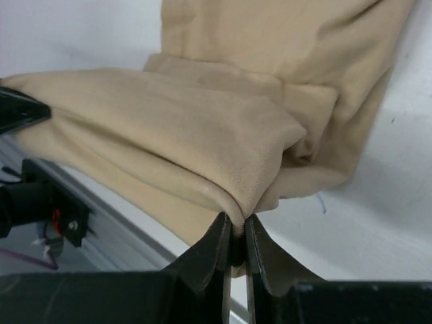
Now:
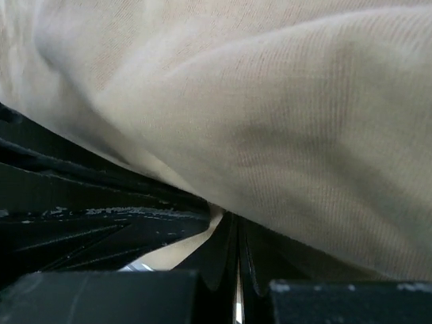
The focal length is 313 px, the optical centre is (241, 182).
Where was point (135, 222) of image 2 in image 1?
moved
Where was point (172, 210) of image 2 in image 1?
moved
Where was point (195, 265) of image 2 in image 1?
on the gripper
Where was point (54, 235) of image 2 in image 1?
moved
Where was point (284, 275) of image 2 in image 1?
on the gripper
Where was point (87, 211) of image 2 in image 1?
moved
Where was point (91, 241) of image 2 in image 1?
moved
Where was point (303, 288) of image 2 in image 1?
on the gripper
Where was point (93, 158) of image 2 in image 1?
moved
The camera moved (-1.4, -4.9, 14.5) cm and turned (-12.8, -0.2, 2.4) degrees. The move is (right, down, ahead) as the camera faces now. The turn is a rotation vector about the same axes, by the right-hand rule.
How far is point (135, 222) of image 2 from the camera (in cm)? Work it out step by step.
Same point in image 1: it moved, so can't triangulate
Depth by eye ≈ 10.8 cm
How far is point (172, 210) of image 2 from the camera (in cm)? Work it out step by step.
Same point in image 1: it moved, so can't triangulate
Depth by eye ≈ 11.5 cm
